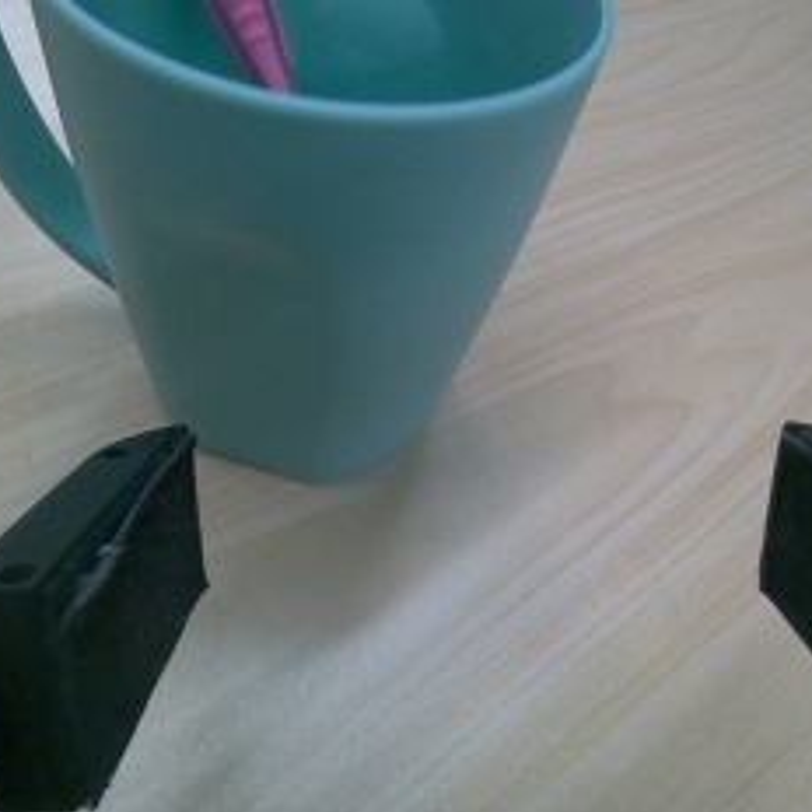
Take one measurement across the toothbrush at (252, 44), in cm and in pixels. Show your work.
True size ≈ 1.0 cm
Edges: (230, 50), (284, 36)
Size in the image = √((284 − 230)² + (50 − 36)²) = 56 px
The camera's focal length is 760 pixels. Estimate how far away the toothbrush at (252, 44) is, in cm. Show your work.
Distance from the camera = focal length × true size ÷ size in the image = 760 × 1.0 ÷ 56 = 13.6 cm
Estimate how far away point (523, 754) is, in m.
0.149
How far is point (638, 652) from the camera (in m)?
0.166
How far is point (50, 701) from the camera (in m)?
0.065
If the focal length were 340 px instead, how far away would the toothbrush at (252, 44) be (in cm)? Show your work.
Distance from the camera = focal length × true size ÷ size in the image = 340 × 1.0 ÷ 56 = 6.1 cm
